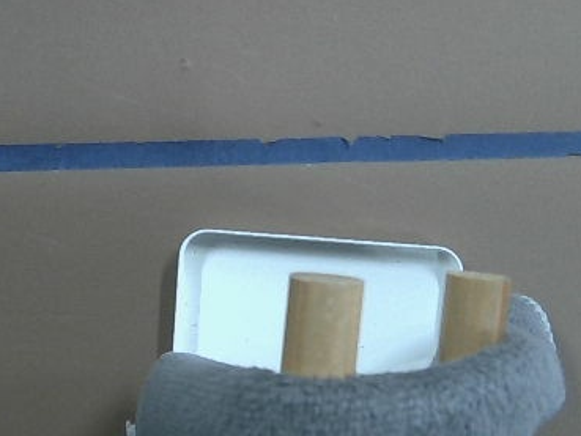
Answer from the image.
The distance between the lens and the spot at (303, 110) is 27.9 centimeters.
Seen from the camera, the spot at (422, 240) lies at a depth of 28.4 centimeters.
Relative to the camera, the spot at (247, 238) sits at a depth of 27.7 centimeters.
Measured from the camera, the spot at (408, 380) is 14.5 centimeters away.
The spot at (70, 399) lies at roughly 27.3 centimeters from the camera.
